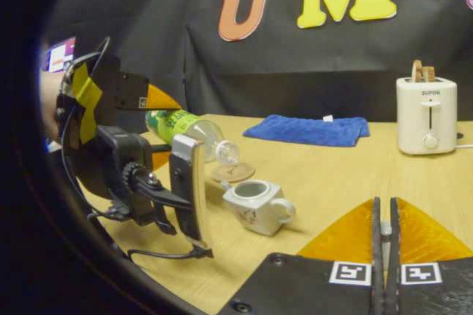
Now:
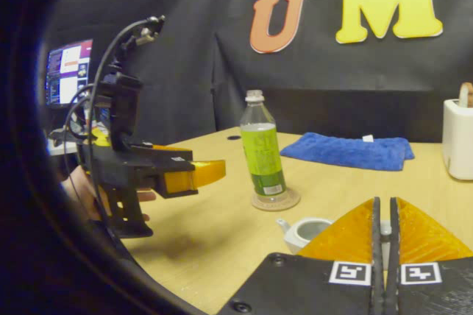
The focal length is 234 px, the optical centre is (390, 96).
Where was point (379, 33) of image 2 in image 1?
[337, 17]
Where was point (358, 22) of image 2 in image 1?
[318, 7]
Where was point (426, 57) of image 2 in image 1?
[380, 38]
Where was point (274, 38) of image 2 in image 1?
[241, 26]
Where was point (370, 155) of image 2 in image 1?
[326, 133]
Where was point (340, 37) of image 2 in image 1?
[301, 22]
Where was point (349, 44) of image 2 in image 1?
[309, 28]
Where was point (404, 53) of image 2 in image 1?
[360, 35]
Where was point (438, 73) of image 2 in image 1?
[392, 53]
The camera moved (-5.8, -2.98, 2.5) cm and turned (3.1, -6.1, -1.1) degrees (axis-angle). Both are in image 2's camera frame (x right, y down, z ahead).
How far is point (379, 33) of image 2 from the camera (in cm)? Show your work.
Match in image 1: (337, 17)
Lens distortion: too large to triangulate
Estimated depth ≈ 72.2 cm
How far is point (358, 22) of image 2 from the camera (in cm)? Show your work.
Match in image 1: (318, 7)
Lens distortion: too large to triangulate
Estimated depth ≈ 74.5 cm
